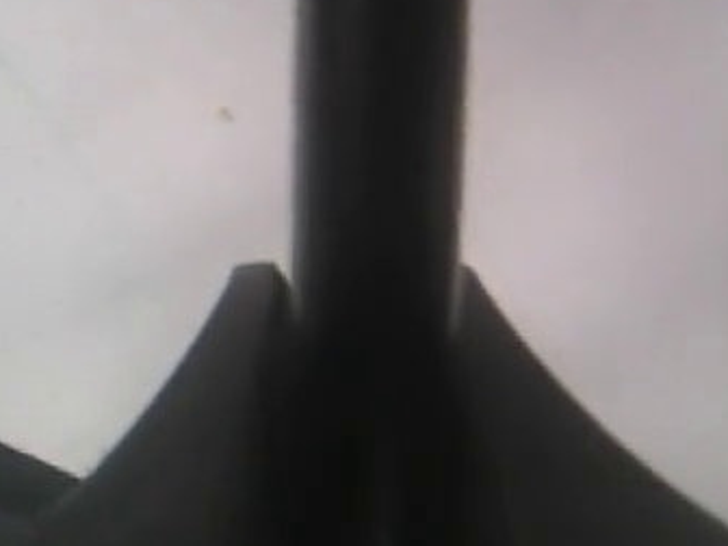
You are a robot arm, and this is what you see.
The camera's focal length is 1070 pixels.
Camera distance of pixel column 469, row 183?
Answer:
0.153 m, roughly.
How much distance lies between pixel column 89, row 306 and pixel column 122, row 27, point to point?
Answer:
Around 0.053 m.
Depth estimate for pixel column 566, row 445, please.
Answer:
Estimated at 0.085 m.
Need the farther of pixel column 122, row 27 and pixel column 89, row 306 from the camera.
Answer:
Pixel column 89, row 306 is further away.
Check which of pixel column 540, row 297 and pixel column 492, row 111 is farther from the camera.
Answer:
Looks like pixel column 540, row 297.
